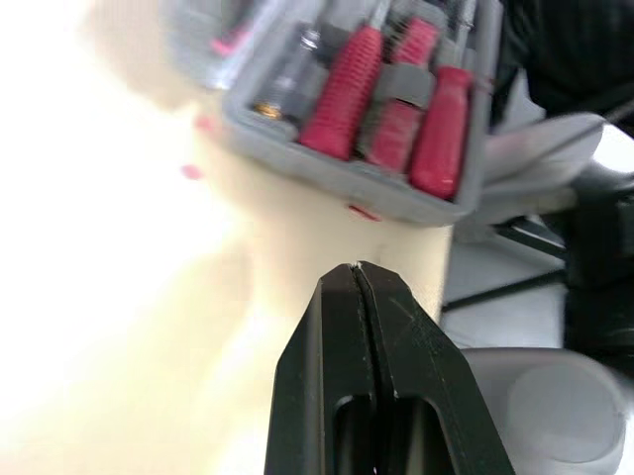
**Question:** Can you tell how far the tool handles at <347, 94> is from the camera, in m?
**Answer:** 0.179 m.

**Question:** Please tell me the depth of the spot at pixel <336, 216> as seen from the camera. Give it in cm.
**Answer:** Approximately 16.5 cm.

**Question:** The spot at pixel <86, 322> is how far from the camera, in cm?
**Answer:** I'd estimate 12.3 cm.

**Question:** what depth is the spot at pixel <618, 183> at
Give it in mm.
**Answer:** 324 mm or so.

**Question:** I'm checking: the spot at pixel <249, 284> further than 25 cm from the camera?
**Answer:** no

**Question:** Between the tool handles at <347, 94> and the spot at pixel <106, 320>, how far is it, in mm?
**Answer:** About 136 mm apart.

